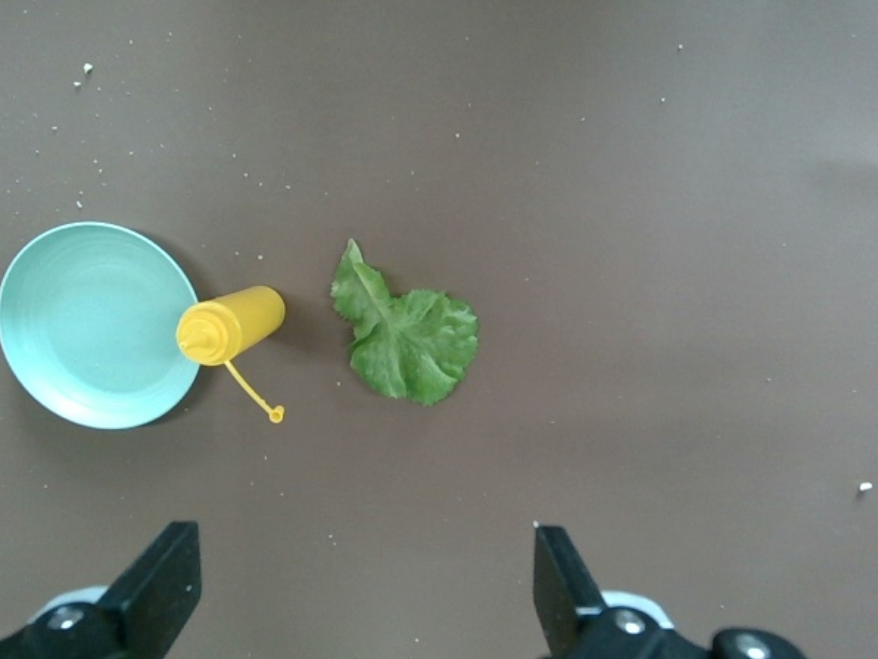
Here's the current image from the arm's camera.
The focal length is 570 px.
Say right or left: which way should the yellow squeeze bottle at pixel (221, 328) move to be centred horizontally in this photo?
Right.

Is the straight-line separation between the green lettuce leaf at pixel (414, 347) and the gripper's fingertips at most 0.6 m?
Yes.

